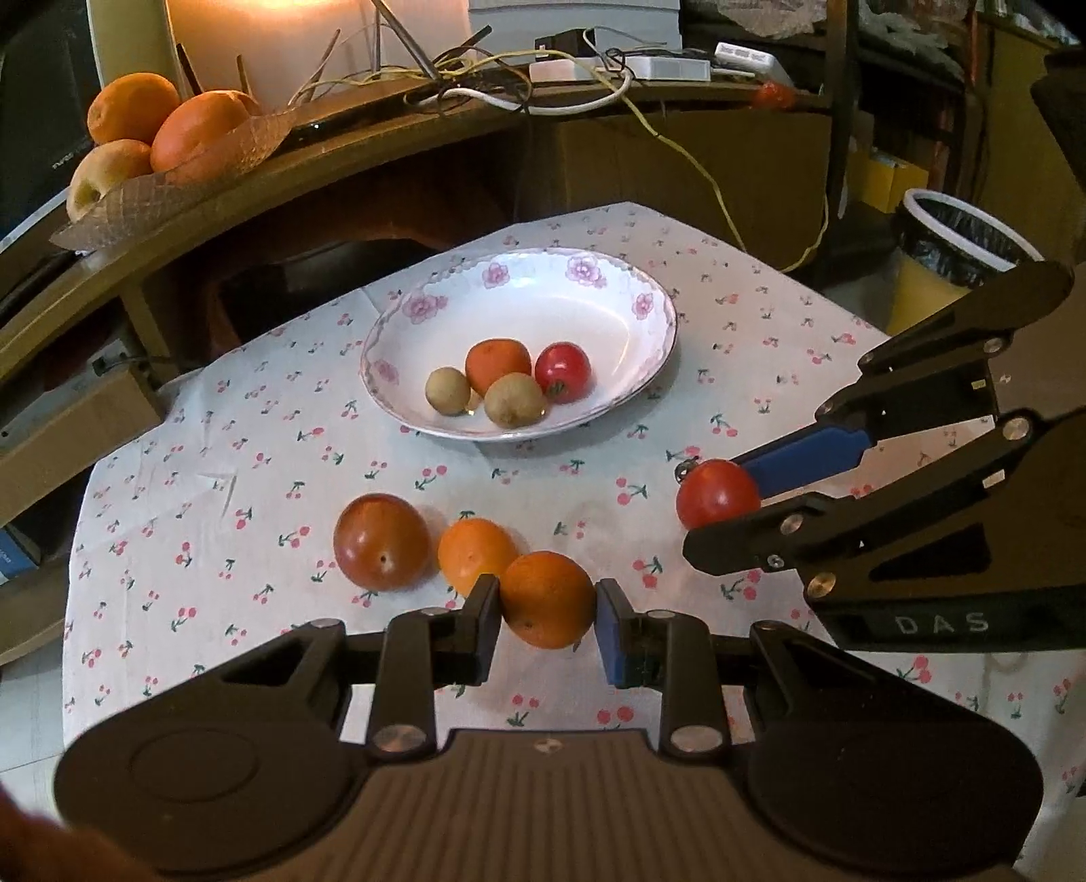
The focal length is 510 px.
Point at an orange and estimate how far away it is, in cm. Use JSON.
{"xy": [548, 598], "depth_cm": 14.6}
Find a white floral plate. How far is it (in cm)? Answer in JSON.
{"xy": [541, 298], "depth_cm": 33.6}
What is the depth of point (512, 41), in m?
0.540
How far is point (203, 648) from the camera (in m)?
0.196
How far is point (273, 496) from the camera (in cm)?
25.8
